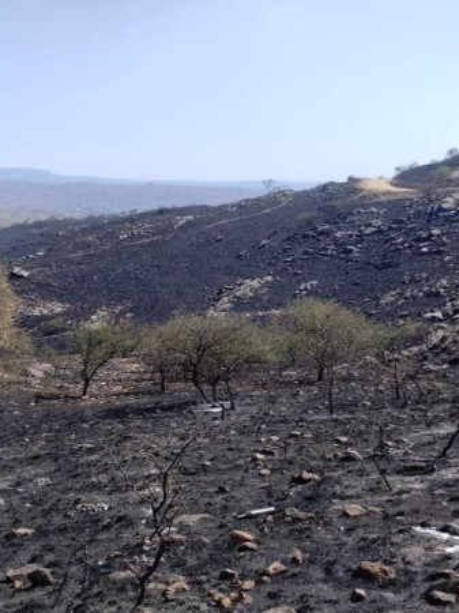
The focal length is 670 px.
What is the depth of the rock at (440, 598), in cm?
717.6
